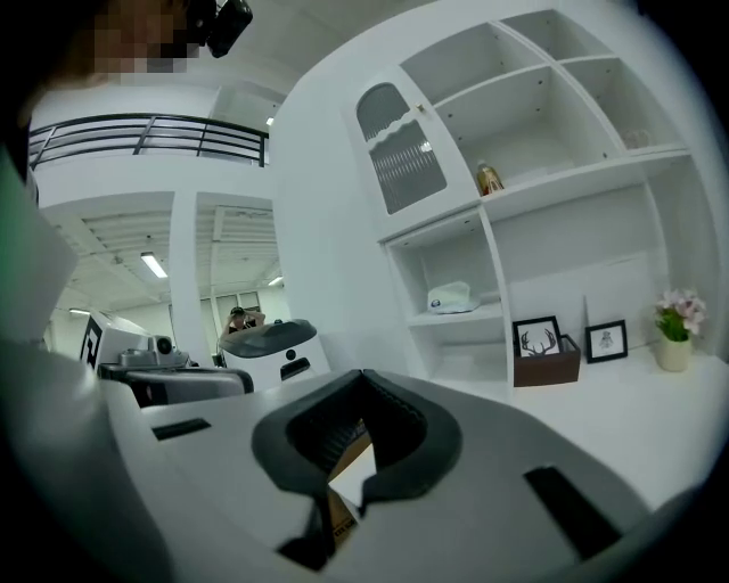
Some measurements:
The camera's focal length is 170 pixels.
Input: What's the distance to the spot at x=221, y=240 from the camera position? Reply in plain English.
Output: The estimated depth of the spot at x=221, y=240 from the camera is 90.7 inches.
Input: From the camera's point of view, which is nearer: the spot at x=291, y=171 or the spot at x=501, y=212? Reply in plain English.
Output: Weighing the spot at x=291, y=171 against the spot at x=501, y=212 for camera distance, the nearer is the spot at x=501, y=212.
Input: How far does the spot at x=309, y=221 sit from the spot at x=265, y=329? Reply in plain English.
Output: The Euclidean distance from the spot at x=265, y=329 to the spot at x=309, y=221 measures 32.7 inches.
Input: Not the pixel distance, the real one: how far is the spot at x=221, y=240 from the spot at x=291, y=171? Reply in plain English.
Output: The 3D distance between the spot at x=221, y=240 and the spot at x=291, y=171 comes to 77.8 inches.
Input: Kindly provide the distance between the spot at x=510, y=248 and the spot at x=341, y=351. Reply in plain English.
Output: A string stretched from the spot at x=510, y=248 to the spot at x=341, y=351 would measure 42.0 inches.
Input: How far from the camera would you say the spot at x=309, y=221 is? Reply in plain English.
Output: The distance from the camera to the spot at x=309, y=221 is 47.2 inches.
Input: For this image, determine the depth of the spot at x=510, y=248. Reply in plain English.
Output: The range from the camera to the spot at x=510, y=248 is 18.6 inches.
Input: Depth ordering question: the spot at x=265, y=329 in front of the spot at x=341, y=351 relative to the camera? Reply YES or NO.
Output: YES.
